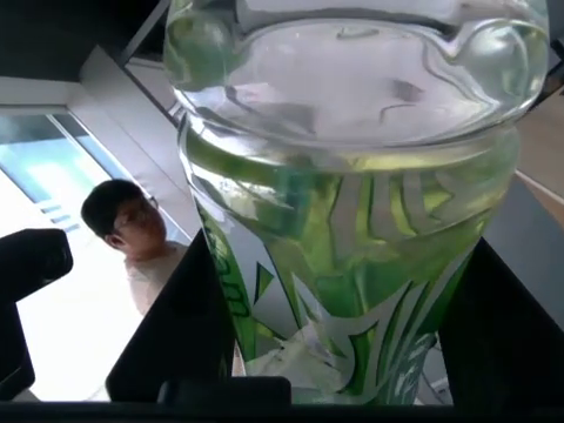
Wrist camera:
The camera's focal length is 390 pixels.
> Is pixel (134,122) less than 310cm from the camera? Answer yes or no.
yes
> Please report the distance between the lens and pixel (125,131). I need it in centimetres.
roughly 208.7cm
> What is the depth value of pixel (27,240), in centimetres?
roughly 19.8cm
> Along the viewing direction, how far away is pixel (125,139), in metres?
roughly 2.100m
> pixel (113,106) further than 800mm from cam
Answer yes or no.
yes
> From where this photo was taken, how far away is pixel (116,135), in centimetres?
roughly 211.5cm
